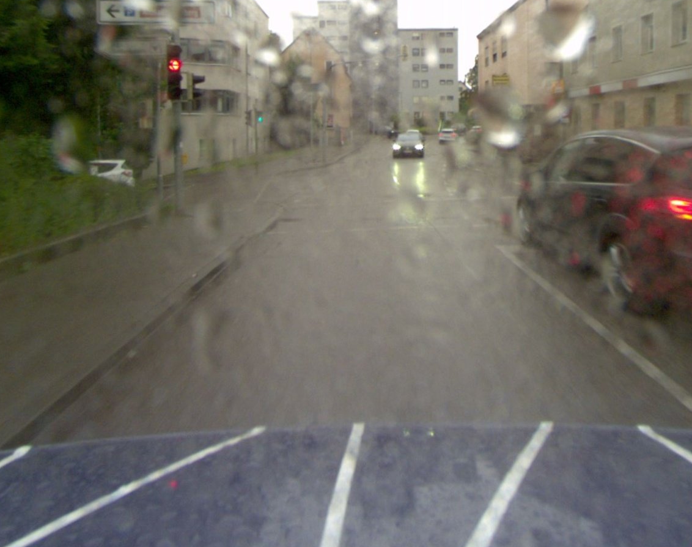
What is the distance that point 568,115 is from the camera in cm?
2569

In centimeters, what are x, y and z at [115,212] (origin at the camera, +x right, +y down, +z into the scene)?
(-430, -117, 1053)

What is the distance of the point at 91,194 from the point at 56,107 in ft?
12.7

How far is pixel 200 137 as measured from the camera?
31588mm

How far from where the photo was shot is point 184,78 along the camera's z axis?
3039 centimetres

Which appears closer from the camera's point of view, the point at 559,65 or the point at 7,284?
the point at 7,284

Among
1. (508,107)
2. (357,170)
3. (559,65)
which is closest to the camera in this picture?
(357,170)

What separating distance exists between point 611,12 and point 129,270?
21499mm

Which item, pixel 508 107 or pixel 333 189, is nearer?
pixel 333 189

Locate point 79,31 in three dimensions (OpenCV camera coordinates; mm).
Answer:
(-5617, -5025, 11020)

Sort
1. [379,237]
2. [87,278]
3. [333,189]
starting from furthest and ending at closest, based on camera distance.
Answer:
[333,189]
[379,237]
[87,278]

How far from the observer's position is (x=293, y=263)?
797 cm

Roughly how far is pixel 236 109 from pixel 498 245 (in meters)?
28.7

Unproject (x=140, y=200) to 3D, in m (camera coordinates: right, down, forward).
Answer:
(-4.30, -1.56, 11.73)

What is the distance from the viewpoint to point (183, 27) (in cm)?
1017

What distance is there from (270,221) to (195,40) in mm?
23304

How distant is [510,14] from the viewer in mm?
33605

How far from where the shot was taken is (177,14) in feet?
33.2

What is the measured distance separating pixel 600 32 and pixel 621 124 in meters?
4.10

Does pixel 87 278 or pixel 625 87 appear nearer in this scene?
pixel 87 278

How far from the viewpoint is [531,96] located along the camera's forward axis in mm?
31320

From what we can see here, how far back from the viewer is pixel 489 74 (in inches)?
1630

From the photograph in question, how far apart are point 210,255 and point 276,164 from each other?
22266 millimetres
